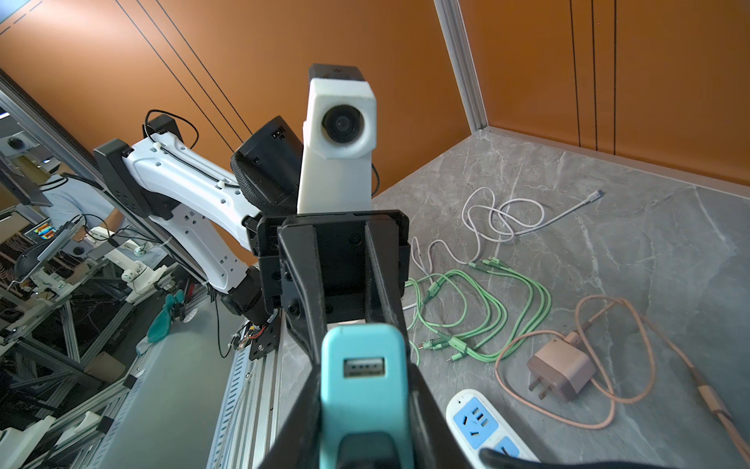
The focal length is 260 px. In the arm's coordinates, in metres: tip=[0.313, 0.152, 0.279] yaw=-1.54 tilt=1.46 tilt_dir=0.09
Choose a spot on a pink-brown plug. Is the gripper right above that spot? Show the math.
Pink-brown plug: pixel (562, 374)
Going straight down, the gripper lands at: (368, 379)
Gap right in the image ≈ 0.102 m
Gap up in the image ≈ 0.095 m
Image right, in the arm's axes = (cos(yaw), sin(yaw)) = (cos(-1.54), sin(-1.54)) = (0.031, -1.000)
Image up, in the arm's axes = (-sin(yaw), cos(yaw)) = (1.000, 0.031)
Move = gap right · image right + gap up · image up = 0.102 · (0.031, -1.000) + 0.095 · (1.000, 0.031) = (0.098, -0.099) m
Goal = tip + move = (0.313, 0.152) + (0.098, -0.099) = (0.411, 0.053) m
Distance to move = √(0.098² + (-0.099)²) = 0.139 m
Lined up (within 0.02 m)? 0.139 ≥ 0.02, so no
